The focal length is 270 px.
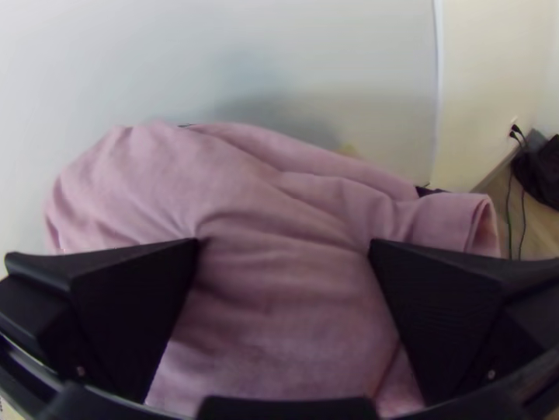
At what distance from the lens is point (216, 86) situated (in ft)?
0.963

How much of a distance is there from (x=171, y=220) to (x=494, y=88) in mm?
790

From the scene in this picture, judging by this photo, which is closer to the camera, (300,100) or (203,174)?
(203,174)

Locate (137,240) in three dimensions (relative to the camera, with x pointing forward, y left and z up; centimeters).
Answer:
(11.7, 6.9, -1.7)

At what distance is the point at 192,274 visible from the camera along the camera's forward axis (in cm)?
10.0

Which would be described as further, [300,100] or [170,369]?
[300,100]

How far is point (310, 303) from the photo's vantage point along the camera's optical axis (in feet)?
0.304

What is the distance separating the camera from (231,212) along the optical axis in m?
0.105

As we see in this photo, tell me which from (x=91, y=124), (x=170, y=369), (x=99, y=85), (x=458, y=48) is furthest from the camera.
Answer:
(x=458, y=48)

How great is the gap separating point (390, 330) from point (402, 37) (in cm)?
42.5

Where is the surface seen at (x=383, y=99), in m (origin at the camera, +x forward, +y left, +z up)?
(0.401, -0.177, 0.185)

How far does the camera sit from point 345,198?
4.21 inches

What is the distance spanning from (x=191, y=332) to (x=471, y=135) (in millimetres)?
806

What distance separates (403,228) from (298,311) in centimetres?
5.2

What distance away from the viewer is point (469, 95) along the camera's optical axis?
0.461 meters

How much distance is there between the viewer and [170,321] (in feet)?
0.269

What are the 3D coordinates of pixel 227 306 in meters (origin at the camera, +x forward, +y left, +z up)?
(0.096, 0.020, -0.037)

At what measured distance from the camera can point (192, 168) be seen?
0.120 metres

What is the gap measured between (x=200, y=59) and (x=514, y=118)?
106.1 cm

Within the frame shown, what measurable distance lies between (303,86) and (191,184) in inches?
11.06

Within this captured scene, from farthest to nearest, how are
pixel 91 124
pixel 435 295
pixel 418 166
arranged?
pixel 418 166
pixel 91 124
pixel 435 295

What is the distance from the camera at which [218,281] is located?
0.099 metres

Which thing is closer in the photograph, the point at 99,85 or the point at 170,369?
the point at 170,369
